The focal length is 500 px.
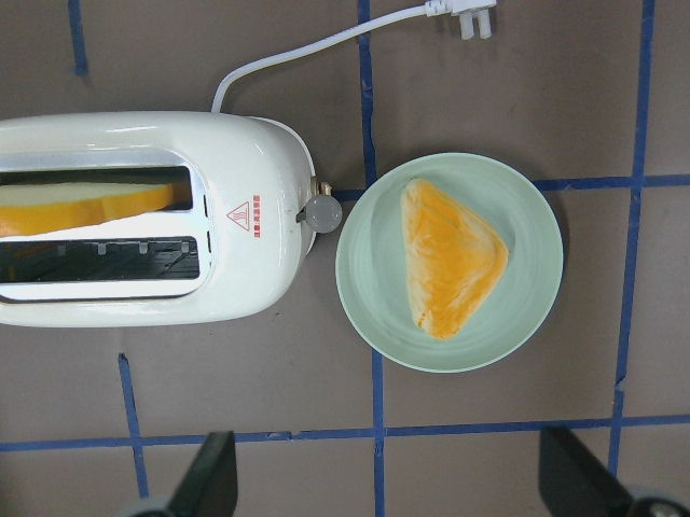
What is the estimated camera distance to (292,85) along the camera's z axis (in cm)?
43.0

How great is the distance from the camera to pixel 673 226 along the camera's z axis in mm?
457

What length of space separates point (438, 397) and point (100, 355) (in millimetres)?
334

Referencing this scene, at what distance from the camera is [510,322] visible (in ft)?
1.516

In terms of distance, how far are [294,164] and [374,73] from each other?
0.520 ft

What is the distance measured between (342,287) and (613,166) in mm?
266

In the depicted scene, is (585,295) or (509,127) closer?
(509,127)

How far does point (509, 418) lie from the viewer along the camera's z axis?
1.641ft

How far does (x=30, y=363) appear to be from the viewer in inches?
19.18

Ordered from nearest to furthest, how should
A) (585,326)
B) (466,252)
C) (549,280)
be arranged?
1. (466,252)
2. (549,280)
3. (585,326)

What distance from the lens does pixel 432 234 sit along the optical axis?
41.2 centimetres

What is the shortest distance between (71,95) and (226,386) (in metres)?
0.301

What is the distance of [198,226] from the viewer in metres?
0.300

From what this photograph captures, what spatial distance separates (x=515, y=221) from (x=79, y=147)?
34.4 centimetres

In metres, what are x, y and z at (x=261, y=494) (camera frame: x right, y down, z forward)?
(-0.094, 0.251, 0.520)

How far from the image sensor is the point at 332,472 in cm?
51.4

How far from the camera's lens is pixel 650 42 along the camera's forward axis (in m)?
0.422

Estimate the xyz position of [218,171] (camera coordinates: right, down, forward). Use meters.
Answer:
(-0.077, -0.048, 0.289)

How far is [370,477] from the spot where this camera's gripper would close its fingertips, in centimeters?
39.4

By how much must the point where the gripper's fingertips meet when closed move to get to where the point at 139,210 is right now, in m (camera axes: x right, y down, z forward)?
(-0.128, -0.085, 0.117)

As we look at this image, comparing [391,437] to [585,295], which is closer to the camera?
[585,295]

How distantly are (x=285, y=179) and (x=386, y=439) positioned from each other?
1.055 ft

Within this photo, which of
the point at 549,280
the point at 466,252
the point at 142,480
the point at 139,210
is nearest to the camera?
the point at 139,210

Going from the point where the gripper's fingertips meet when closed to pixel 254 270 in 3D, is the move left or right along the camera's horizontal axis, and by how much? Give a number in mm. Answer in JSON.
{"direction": "left", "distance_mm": 69}

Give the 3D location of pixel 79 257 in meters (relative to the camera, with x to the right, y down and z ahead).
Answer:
(-0.202, 0.002, 0.369)

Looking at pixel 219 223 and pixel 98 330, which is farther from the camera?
pixel 98 330

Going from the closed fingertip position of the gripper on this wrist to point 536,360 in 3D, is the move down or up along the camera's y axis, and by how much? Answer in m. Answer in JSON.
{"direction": "down", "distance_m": 0.043}
